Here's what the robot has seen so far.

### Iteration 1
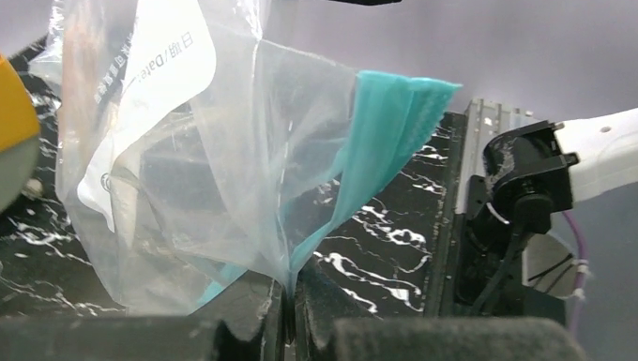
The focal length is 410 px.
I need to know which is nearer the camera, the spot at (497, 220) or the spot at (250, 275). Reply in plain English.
The closer one is the spot at (250, 275).

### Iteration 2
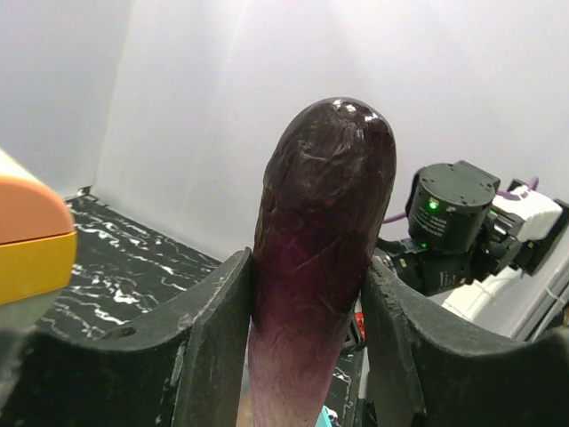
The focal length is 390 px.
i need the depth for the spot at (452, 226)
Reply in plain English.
Approximately 278 mm.
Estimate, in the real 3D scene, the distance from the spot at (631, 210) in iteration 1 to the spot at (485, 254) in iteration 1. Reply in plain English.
Close to 253 mm.
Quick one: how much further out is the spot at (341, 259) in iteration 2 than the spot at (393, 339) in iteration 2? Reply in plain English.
About 34 mm further away.
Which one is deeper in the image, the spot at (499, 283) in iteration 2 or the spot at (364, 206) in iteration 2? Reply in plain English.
I'd go with the spot at (499, 283) in iteration 2.
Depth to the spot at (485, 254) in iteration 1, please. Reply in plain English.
Depth: 464 mm.
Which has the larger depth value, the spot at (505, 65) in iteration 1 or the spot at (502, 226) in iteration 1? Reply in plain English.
The spot at (505, 65) in iteration 1, it's more distant.
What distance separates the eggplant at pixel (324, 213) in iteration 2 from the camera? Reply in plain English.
113 mm or so.
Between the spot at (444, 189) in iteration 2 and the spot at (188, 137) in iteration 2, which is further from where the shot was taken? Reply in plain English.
That's the spot at (188, 137) in iteration 2.
